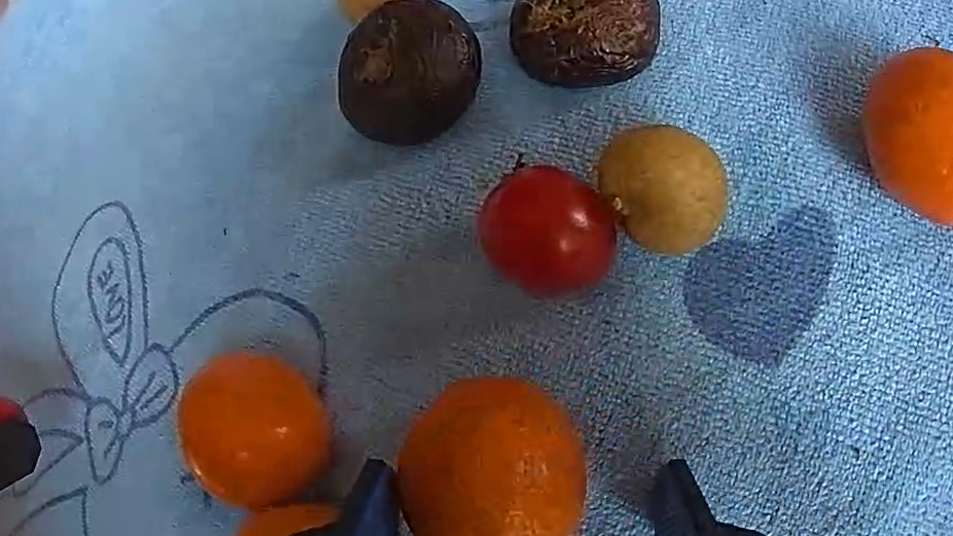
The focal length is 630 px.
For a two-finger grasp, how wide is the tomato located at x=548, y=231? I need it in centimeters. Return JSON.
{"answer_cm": 2.9}

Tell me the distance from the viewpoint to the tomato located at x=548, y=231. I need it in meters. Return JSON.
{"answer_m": 0.124}

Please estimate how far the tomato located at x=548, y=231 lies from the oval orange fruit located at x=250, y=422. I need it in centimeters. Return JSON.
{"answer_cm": 7.8}

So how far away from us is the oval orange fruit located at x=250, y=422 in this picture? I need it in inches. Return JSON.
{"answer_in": 5.2}

